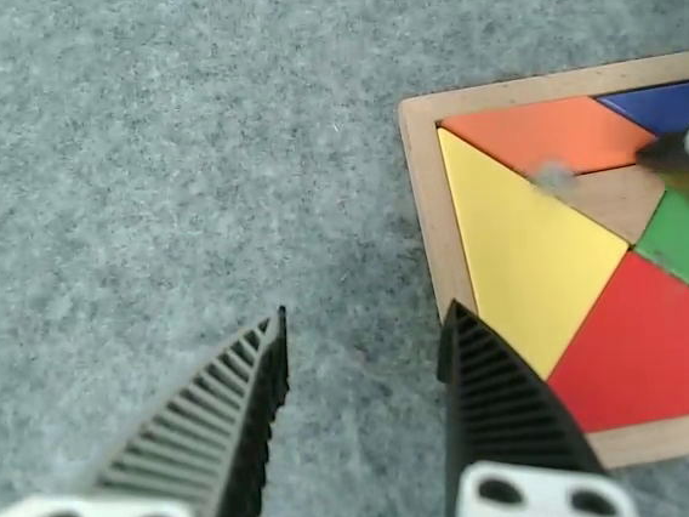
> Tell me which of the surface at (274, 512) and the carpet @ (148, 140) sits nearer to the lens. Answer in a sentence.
I'd say the surface at (274, 512).
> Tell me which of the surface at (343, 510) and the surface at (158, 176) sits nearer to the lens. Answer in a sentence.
I'd say the surface at (343, 510).
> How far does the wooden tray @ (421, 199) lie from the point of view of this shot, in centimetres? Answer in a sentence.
Its depth is about 17.3 cm.
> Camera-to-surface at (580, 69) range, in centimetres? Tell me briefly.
Somewhere near 18.0 cm.
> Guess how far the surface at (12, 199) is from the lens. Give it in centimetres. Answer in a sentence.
I'd say 18.8 cm.
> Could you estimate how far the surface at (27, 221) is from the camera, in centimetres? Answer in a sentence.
Its depth is about 18.6 cm.
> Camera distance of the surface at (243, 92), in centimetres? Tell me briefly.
Depth: 19.5 cm.
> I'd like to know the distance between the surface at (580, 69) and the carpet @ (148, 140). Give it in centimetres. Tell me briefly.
roughly 14.9 cm
